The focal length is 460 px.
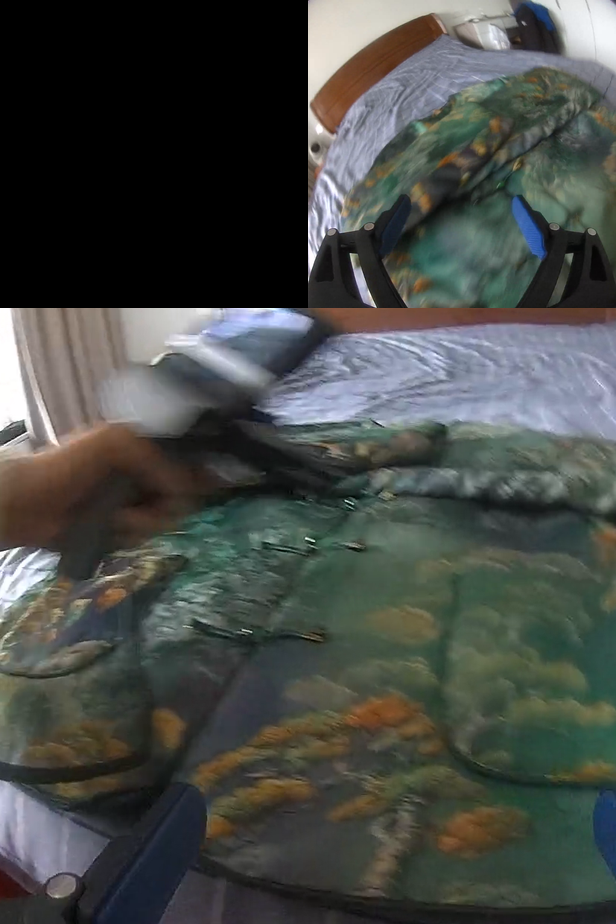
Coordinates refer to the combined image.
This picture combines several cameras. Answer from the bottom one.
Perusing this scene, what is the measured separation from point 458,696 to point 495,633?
48mm

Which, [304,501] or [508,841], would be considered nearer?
[508,841]

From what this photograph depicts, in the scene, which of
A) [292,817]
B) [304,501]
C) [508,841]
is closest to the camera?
[508,841]

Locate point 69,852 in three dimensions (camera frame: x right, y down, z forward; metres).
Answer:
(-0.138, 0.123, 0.204)

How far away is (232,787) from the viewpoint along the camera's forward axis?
0.572 feet

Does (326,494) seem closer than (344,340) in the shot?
Yes

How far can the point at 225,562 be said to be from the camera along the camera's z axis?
33.7cm

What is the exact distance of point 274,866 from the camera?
147 mm

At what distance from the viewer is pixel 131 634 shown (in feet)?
0.927

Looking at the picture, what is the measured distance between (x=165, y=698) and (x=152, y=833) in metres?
0.149

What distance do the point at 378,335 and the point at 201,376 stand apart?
1580 millimetres

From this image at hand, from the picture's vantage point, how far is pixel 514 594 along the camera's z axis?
242 mm

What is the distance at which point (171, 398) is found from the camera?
21.2 cm

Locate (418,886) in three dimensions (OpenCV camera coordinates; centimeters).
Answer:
(3.4, 9.1, 13.3)

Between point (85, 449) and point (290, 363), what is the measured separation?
0.363 ft

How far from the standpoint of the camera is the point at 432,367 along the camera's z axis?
1.253 m

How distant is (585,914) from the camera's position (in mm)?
113

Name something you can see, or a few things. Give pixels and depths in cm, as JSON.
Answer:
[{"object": "large green jacket", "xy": [466, 649], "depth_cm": 21.7}, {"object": "smartphone", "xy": [272, 333], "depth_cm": 20.6}]
